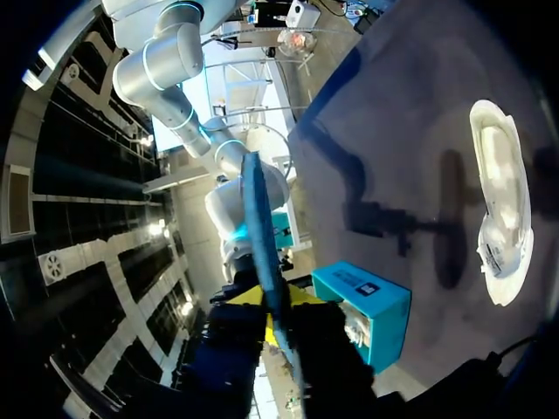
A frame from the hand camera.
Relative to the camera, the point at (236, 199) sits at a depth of 34 centimetres.
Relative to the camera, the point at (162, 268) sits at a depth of 578 centimetres.
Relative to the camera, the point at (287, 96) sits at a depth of 248 centimetres.
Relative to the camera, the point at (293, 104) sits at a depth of 239 centimetres.
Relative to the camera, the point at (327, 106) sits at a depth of 53 centimetres.
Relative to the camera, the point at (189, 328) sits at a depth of 620 centimetres.
